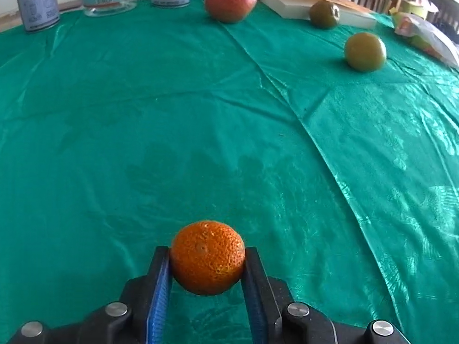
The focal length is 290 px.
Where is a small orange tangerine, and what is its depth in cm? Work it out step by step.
Location: (206, 263)
Edges: (170, 258), (245, 258)
Span in pixels = 245 - 170 = 75 px
True span ~ 3.0 cm
Distance from the camera = focal length * true span / span in pixels = 290 * 3.0 / 75 = 11.6 cm
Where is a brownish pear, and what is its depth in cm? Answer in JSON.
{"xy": [324, 14], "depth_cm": 34.5}
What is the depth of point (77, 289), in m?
0.128
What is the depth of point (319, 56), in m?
0.297
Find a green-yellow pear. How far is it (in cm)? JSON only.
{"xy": [365, 52], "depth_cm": 26.0}
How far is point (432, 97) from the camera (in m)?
0.279
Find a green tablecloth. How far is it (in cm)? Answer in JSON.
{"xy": [161, 134], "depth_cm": 19.8}
